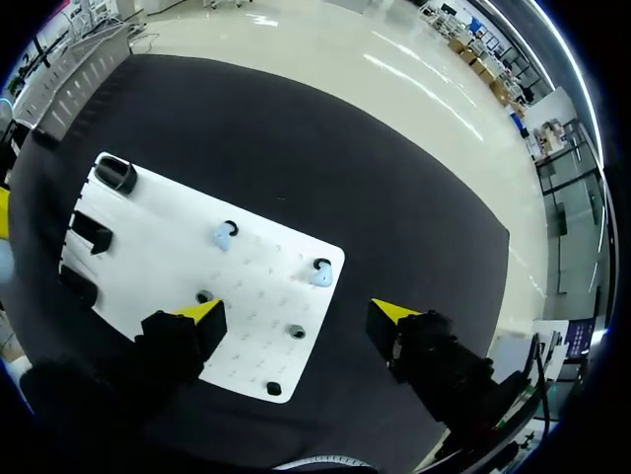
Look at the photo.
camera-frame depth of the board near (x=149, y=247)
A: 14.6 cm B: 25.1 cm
A
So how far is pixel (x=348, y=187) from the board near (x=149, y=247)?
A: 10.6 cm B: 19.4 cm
B
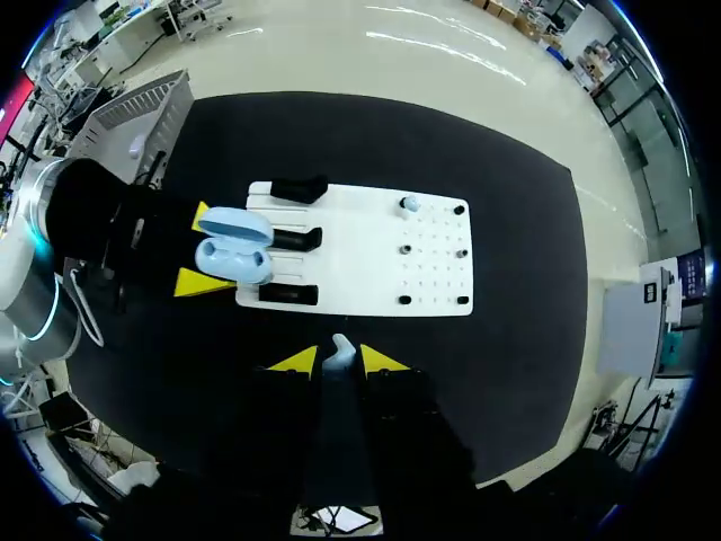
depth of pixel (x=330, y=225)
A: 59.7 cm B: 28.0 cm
B
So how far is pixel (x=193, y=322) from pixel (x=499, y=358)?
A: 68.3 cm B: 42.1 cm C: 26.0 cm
B
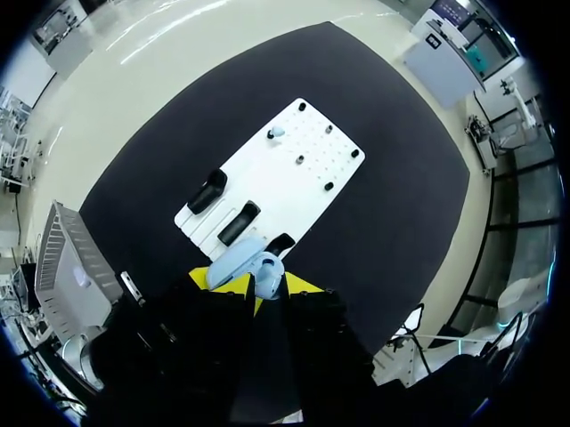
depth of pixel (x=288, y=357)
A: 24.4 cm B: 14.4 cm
A
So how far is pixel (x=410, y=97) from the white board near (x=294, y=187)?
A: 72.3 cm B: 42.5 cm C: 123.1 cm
B
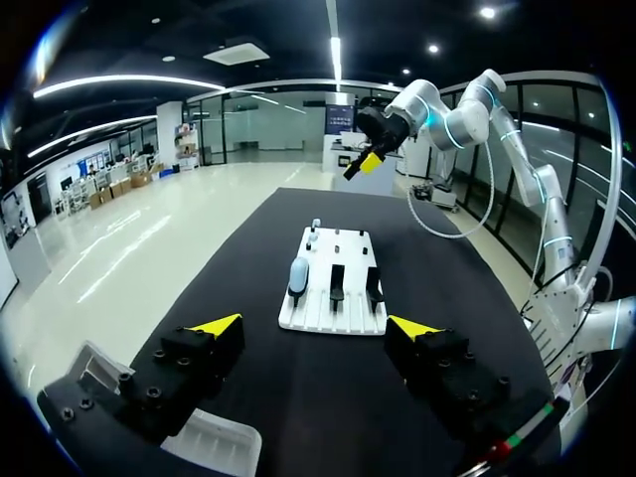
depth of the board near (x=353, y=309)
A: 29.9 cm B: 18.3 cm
A
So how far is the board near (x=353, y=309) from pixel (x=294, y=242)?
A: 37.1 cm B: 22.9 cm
B
